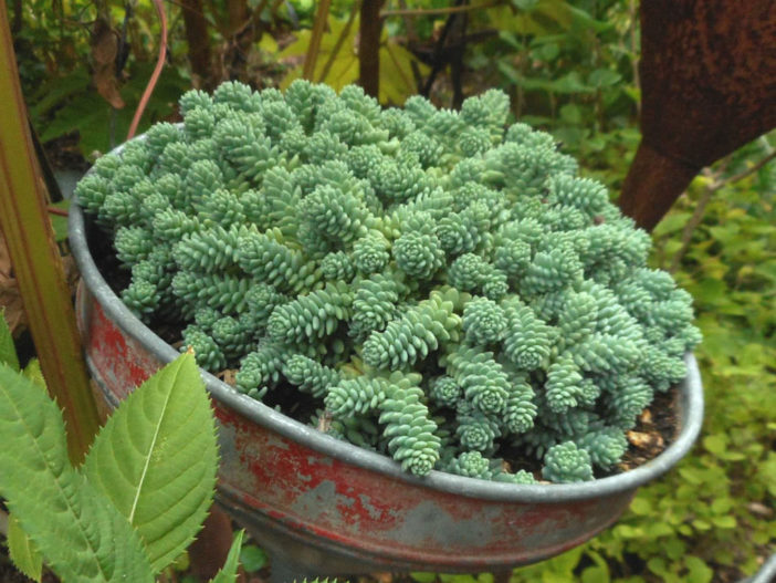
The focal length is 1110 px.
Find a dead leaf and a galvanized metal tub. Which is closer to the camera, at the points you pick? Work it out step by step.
Dead leaf: at (105, 62), depth ~ 72.5 cm
Galvanized metal tub: at (362, 483), depth ~ 50.3 cm
Compare the depths: 50.3 < 72.5
Closer: galvanized metal tub
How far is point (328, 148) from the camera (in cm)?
58.7
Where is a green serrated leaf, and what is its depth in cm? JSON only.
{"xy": [159, 460], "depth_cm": 46.6}
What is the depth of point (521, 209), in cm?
59.7
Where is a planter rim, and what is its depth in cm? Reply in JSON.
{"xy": [377, 460], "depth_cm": 49.3}
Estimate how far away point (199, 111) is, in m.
0.599
